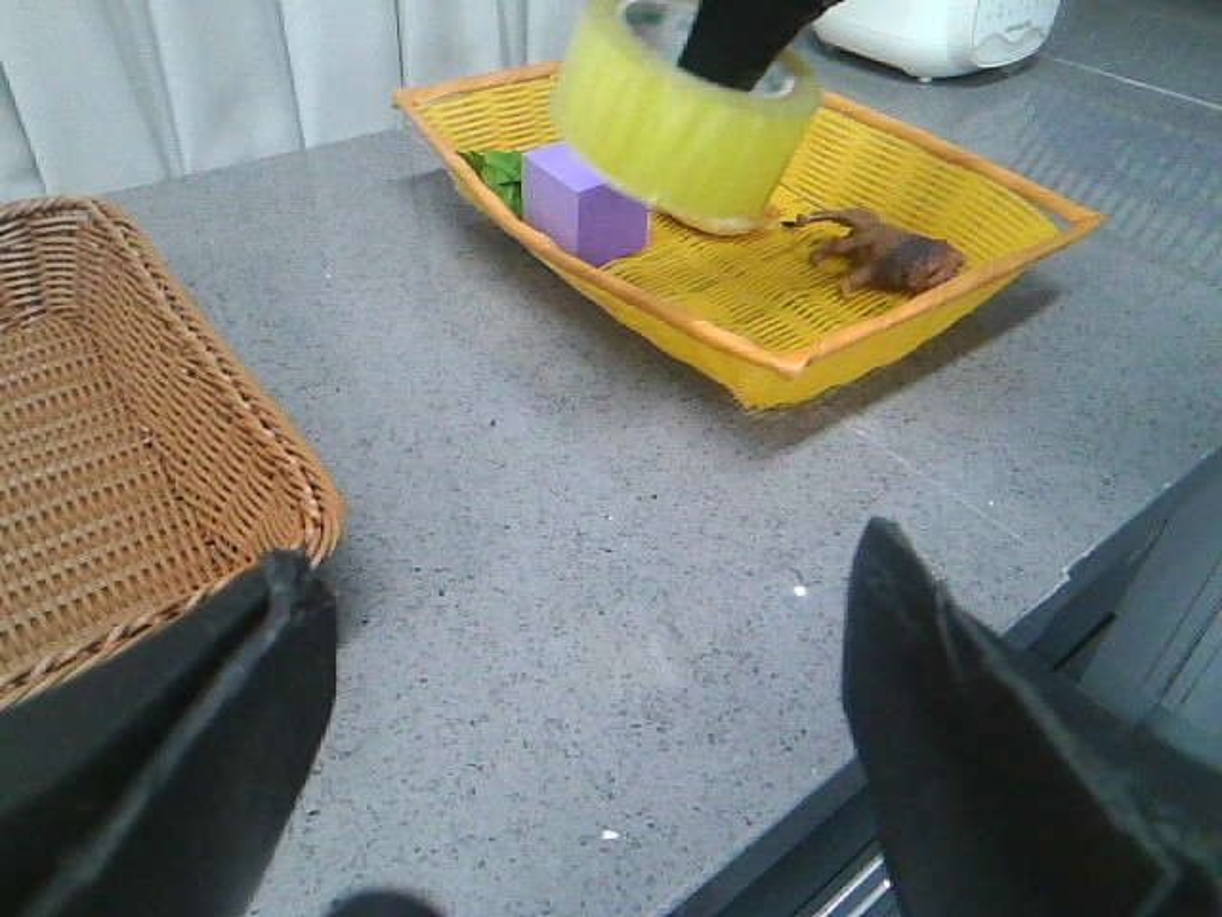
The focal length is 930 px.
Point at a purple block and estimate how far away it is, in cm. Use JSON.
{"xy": [600, 224], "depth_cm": 58.7}
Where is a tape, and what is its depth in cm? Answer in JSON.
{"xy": [701, 148], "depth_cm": 36.5}
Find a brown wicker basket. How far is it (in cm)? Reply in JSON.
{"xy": [155, 472], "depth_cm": 43.5}
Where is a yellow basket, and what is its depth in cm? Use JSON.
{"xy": [760, 319], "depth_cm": 56.4}
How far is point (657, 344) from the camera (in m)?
0.514
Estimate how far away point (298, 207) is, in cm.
67.8
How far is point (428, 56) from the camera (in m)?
0.785
